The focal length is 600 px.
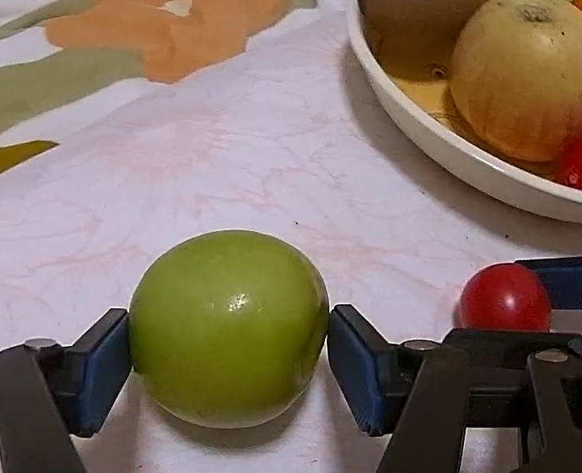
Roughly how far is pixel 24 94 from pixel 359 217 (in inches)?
15.70

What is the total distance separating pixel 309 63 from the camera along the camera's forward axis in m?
0.285

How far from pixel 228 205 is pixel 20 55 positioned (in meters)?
0.423

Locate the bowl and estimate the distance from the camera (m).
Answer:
(411, 108), 0.219 m

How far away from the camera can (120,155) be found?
23.6 cm

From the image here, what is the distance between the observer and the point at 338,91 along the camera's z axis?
0.896 feet

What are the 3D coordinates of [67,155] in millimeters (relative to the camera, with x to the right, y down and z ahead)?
(-94, -34, 240)

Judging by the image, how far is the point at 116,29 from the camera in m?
0.578

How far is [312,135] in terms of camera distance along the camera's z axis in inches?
9.95

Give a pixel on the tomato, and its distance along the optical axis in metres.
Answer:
(504, 295), 0.182 metres

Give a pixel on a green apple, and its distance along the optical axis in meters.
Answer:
(228, 328), 0.130 meters

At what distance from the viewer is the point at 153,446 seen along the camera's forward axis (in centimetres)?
16.7

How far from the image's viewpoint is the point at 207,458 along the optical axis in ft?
0.549

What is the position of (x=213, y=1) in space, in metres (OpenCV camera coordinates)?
(-0.083, -0.257, 0.617)

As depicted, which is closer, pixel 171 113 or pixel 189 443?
pixel 189 443

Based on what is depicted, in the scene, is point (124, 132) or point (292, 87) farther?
point (292, 87)

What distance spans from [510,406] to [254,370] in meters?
0.058

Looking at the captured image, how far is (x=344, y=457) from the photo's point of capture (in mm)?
172

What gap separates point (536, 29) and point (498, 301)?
10.9cm

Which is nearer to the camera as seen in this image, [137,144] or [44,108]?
[137,144]
